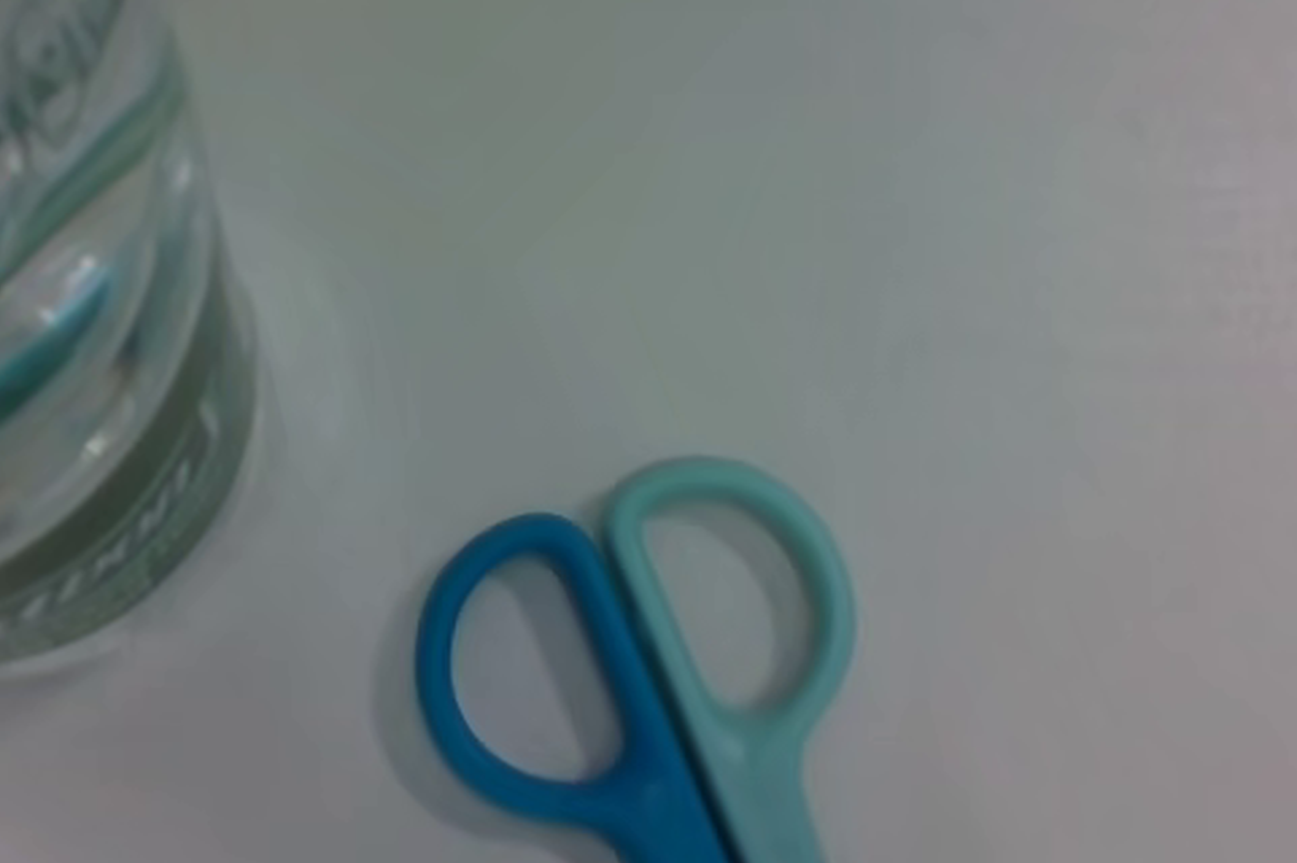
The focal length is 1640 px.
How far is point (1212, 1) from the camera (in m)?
0.232
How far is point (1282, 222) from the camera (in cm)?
22.2
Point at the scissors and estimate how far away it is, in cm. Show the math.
Location: (702, 791)
Endpoints: (416, 664), (848, 664)
Span in the image = 848 - 416 = 432 px
True span: about 5.2 cm
Depth = focal length * true span / span in the image = 1640 * 5.2 / 432 = 19.7 cm
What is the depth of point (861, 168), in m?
0.223
